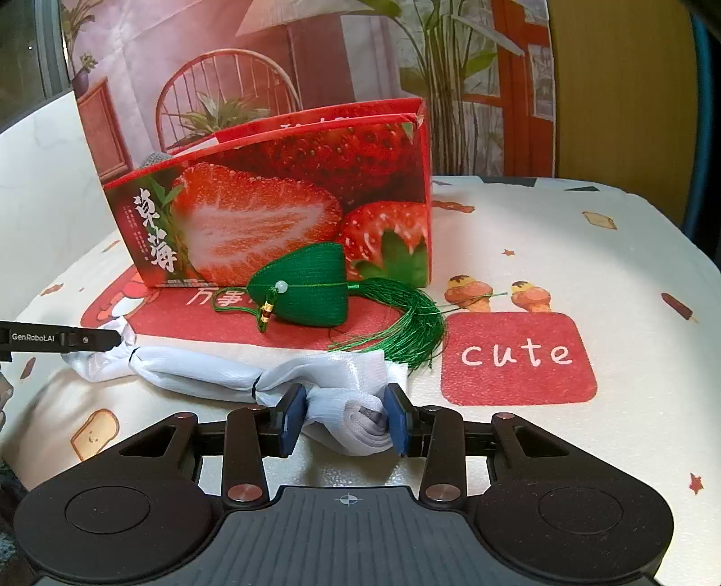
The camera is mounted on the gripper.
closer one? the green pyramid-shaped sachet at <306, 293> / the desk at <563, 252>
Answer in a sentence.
The nearer to the camera, of the green pyramid-shaped sachet at <306, 293> and the desk at <563, 252>, is the green pyramid-shaped sachet.

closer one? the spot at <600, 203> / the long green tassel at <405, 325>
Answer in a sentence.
The nearer to the camera, of the spot at <600, 203> and the long green tassel at <405, 325>, is the long green tassel at <405, 325>.

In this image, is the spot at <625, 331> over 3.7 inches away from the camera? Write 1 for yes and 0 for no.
1

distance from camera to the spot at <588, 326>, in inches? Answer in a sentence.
The z-distance from the camera to the spot at <588, 326> is 7.6 inches.

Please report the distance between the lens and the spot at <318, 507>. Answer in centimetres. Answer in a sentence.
The range from the camera to the spot at <318, 507> is 5.4 centimetres.

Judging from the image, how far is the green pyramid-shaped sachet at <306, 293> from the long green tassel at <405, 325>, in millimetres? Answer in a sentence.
The real-world distance between the green pyramid-shaped sachet at <306, 293> and the long green tassel at <405, 325> is approximately 69 millimetres.

